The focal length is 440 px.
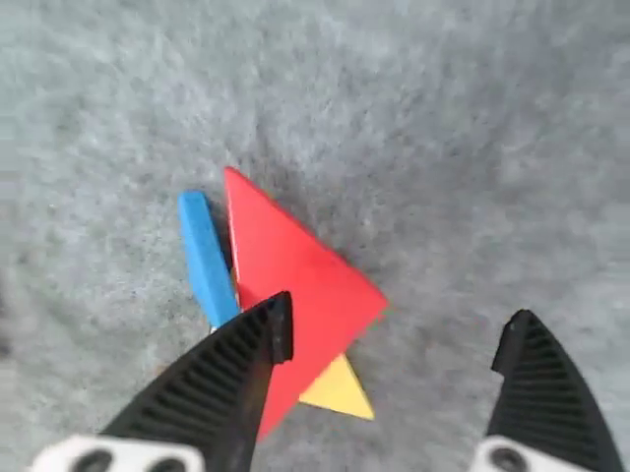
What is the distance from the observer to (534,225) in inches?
6.45

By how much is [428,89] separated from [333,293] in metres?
0.076

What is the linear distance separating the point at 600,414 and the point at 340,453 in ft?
0.410

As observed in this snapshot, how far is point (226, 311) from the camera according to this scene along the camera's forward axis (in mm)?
141

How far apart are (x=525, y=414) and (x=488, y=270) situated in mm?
88

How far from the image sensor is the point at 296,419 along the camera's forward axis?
0.179 m

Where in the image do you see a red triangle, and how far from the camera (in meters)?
(294, 275), 0.153 meters

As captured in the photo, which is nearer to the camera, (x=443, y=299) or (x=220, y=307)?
(x=220, y=307)

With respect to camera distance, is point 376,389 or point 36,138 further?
point 376,389

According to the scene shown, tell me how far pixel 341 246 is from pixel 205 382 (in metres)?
0.079

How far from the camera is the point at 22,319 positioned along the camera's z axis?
158 mm

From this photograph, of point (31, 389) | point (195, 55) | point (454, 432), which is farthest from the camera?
point (454, 432)

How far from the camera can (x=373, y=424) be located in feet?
0.600

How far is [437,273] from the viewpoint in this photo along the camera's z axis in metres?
0.166

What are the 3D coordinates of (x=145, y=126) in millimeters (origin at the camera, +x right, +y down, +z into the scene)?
(-58, -35, 144)

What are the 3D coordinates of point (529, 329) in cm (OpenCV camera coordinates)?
(5.0, 2.3, 11.0)

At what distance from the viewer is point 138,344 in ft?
0.537

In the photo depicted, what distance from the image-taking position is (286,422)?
17.9cm
